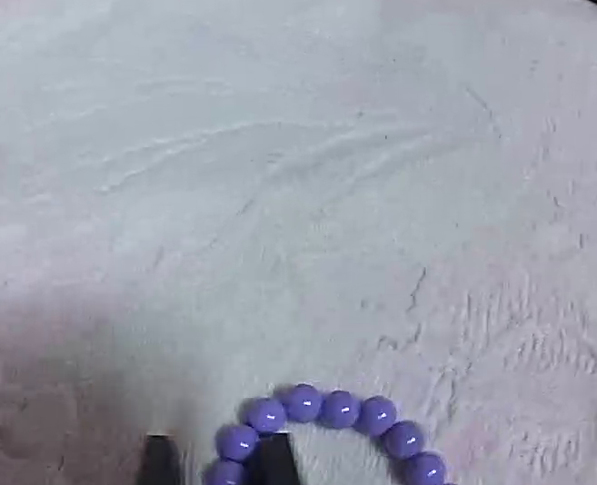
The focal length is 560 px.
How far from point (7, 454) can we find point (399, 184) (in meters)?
0.16

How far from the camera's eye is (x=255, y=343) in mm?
146

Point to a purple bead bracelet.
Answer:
(380, 422)

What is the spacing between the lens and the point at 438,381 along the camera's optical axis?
0.14 m

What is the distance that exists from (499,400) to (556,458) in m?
0.02

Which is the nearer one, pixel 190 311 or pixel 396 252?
pixel 190 311

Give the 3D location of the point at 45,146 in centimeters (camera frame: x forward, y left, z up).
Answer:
(20.8, 10.0, 4.1)

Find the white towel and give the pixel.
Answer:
(166, 159)

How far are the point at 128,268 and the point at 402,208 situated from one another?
95mm

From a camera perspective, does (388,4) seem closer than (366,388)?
No

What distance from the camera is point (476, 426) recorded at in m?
0.13

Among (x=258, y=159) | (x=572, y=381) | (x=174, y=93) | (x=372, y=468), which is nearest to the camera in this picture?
(x=372, y=468)

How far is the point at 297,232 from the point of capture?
7.02 inches

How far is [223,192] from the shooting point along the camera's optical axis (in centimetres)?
19.0

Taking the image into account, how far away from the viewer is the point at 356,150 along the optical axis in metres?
0.22

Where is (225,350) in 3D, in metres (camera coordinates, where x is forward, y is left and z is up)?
(0.144, 0.019, -0.028)

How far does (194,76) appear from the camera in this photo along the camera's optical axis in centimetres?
25.6

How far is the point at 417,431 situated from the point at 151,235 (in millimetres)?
100

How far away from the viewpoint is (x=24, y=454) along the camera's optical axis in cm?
11.7
